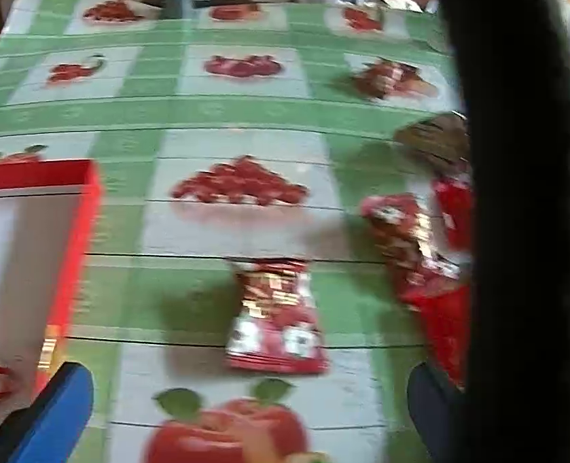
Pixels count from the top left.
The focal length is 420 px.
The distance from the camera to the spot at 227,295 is 23.6cm.
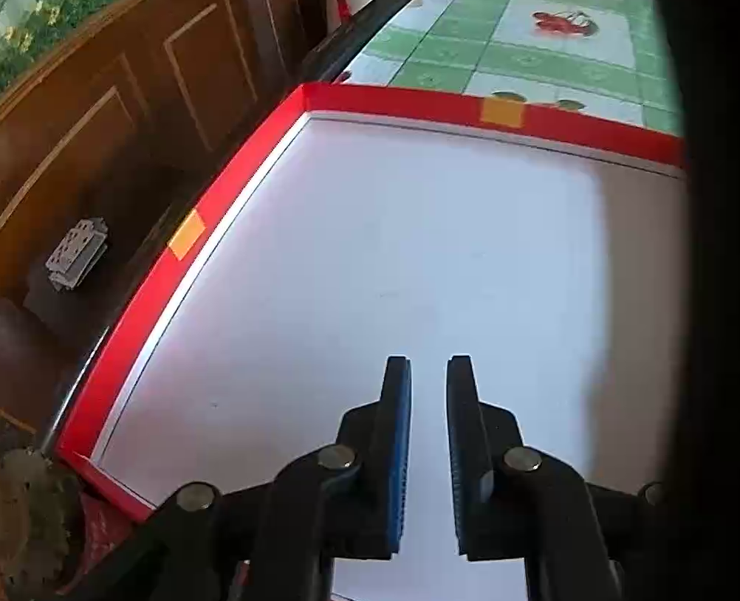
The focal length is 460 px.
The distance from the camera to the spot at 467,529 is 6.9cm.
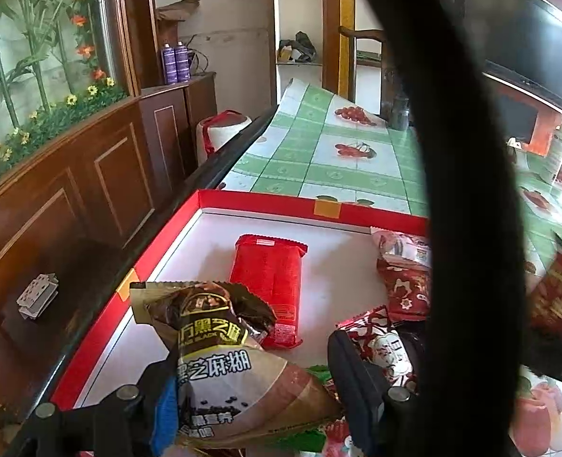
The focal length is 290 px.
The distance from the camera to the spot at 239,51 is 144.7cm.
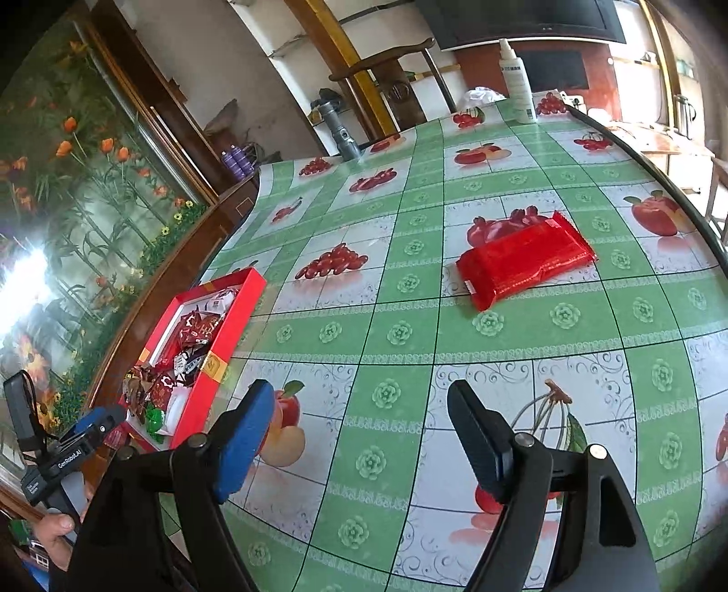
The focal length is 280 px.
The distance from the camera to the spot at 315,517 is 14.7cm.
